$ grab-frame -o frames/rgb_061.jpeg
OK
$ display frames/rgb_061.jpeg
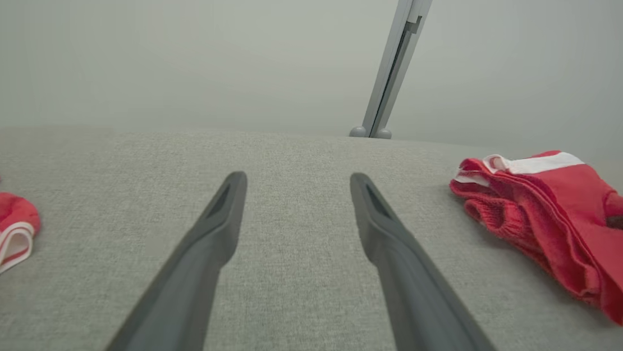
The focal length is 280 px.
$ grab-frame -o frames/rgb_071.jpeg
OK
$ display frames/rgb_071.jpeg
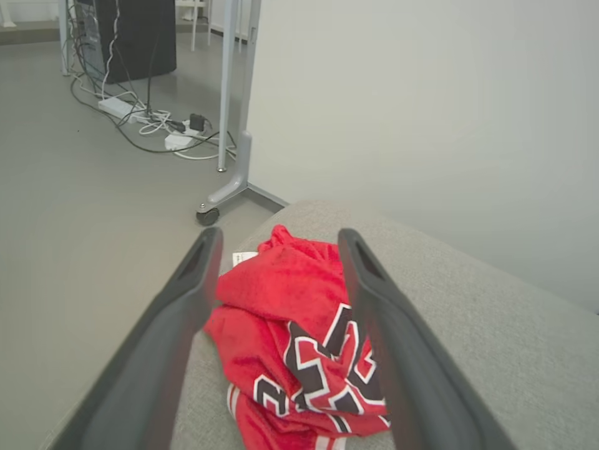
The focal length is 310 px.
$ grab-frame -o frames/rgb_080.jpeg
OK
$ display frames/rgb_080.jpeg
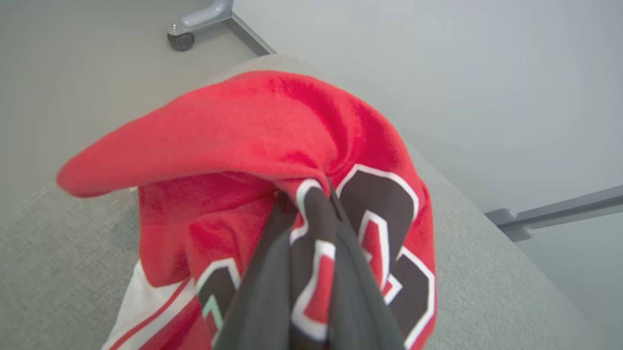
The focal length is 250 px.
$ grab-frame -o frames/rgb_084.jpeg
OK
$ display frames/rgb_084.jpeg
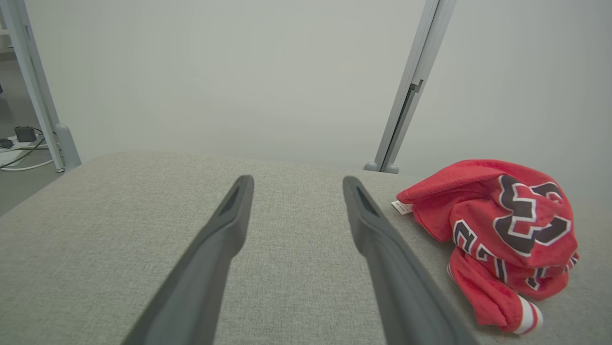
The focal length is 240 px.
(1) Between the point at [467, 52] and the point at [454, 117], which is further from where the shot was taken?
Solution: That would be the point at [454, 117].
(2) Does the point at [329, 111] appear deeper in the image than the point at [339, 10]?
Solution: yes
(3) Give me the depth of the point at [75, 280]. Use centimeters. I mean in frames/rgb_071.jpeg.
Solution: Close to 71.0cm.
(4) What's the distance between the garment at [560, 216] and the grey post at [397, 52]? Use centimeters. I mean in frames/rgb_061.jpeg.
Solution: It comes to 50.3cm.
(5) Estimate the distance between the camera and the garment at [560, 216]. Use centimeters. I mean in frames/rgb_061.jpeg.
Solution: It's roughly 19.7cm from the lens.
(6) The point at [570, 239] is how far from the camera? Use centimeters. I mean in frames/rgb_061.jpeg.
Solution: Around 18.9cm.
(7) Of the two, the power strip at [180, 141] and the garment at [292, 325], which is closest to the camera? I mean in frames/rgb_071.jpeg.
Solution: The garment, I think.
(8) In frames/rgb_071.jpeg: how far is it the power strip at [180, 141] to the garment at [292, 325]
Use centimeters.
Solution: Straight line: 123.4cm.
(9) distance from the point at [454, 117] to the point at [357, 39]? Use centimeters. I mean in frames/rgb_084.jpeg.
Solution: It's about 35.8cm.
